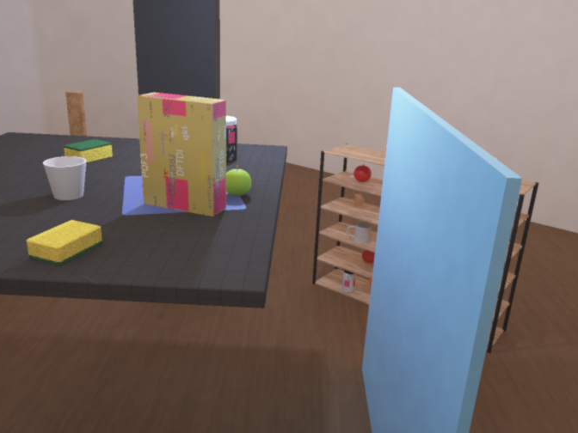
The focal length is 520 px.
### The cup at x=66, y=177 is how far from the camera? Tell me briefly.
The camera sees the cup at x=66, y=177 at a depth of 1.07 metres.

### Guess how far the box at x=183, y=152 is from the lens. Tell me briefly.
The box at x=183, y=152 appears at a camera distance of 1.02 metres.

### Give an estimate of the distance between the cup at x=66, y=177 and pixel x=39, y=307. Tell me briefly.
Pixel x=39, y=307 lies at a distance from the cup at x=66, y=177 of about 1.42 metres.

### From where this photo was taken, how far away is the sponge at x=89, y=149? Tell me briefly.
Seen from the camera, the sponge at x=89, y=149 lies at a depth of 1.36 metres.

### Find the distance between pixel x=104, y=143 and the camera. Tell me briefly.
From the lens, pixel x=104, y=143 is about 1.41 metres away.

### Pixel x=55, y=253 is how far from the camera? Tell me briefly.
Pixel x=55, y=253 appears at a camera distance of 0.81 metres.

